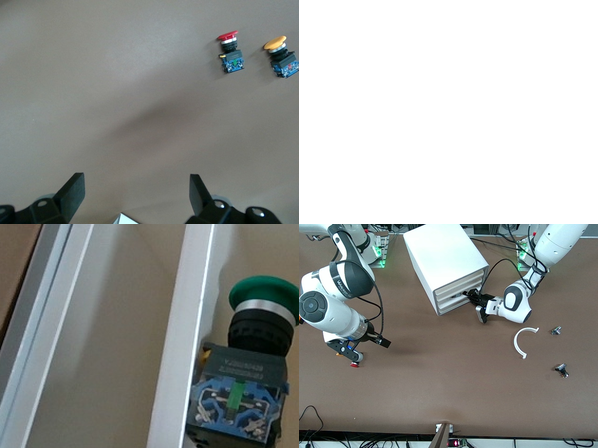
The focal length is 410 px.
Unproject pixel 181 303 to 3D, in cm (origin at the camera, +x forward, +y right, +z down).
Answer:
(16.0, 1.3, -1.3)

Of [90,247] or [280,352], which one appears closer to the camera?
[280,352]

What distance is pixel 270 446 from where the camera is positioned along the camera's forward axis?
0.478 ft

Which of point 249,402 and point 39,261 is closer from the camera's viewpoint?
point 249,402

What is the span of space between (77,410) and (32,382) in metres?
0.036

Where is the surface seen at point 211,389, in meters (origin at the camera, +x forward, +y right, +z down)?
(0.153, 0.024, 0.020)

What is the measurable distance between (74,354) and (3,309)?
0.038 m

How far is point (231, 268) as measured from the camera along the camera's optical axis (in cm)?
20.5

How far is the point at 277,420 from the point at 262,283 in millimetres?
63

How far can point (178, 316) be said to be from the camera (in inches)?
6.23

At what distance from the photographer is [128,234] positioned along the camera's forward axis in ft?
0.788

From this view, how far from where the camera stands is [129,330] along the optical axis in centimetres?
25.1

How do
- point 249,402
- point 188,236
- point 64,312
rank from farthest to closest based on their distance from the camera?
point 64,312 > point 188,236 > point 249,402

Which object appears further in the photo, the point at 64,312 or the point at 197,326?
the point at 64,312

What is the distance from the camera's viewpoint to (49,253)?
200mm

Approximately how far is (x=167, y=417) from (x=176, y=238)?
0.142 m

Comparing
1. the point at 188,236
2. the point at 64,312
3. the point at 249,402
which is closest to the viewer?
the point at 249,402

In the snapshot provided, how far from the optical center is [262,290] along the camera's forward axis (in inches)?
7.03

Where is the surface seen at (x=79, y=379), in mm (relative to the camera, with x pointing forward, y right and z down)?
(209, -34, 22)

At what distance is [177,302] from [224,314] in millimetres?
42

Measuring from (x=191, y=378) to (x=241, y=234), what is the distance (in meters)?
0.108

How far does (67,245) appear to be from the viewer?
205 millimetres

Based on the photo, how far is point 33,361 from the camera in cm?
18.4
